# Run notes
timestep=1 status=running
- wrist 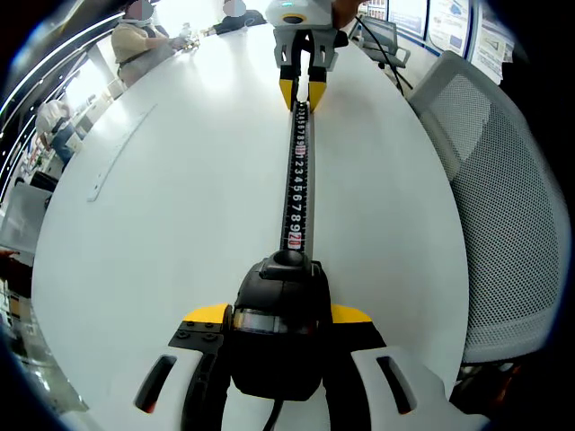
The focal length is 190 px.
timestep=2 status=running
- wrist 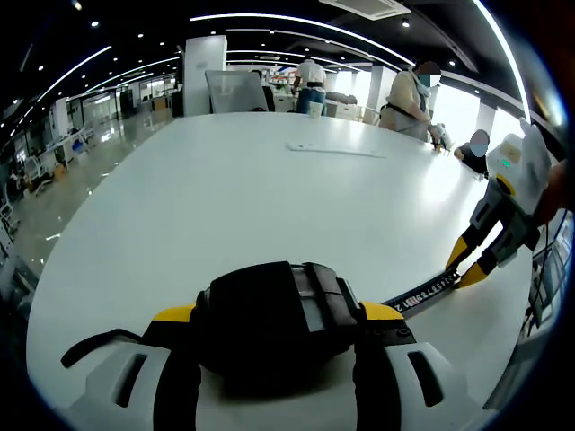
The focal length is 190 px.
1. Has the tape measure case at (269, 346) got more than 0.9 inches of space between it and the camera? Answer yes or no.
yes
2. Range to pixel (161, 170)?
~12.7 inches
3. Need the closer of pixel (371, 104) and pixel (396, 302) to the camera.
pixel (396, 302)
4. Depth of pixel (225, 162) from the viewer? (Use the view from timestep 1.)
~8.8 inches
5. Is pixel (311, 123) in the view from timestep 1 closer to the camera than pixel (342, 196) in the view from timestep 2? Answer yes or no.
yes
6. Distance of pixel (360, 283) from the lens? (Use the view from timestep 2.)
~6.9 inches
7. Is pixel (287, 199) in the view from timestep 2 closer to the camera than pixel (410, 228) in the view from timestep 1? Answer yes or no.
no
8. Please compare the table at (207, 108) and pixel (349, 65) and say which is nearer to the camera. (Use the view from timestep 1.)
the table at (207, 108)
